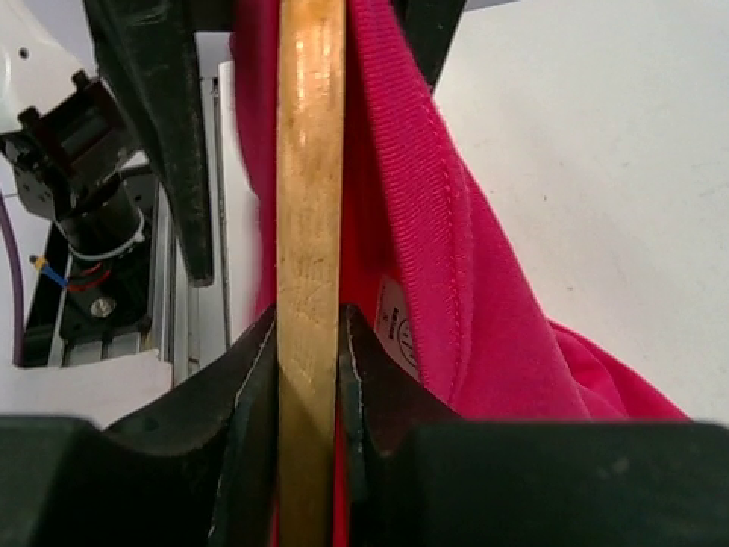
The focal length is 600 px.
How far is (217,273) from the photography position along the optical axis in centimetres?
48.5

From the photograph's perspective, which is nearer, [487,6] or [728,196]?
[728,196]

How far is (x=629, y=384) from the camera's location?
0.361 meters

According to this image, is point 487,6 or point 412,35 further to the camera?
point 487,6

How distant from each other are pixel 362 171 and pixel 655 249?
38.6cm

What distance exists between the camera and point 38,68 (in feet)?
1.226

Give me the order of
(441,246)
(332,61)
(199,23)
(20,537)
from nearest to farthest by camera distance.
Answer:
1. (20,537)
2. (332,61)
3. (441,246)
4. (199,23)

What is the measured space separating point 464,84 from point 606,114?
144 mm

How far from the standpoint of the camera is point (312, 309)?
106 millimetres

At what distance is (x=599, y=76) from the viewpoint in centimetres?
59.7

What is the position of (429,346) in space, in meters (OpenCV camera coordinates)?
(0.013, 0.015, 0.122)

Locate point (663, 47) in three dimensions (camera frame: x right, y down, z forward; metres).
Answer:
(0.311, -0.235, 0.617)

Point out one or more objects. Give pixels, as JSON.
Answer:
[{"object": "shirt", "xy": [461, 258]}]

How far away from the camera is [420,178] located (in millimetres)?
118

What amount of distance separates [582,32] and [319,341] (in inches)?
26.11

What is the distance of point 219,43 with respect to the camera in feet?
2.351

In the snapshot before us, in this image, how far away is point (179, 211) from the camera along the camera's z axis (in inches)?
5.40

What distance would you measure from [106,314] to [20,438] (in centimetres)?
45.1
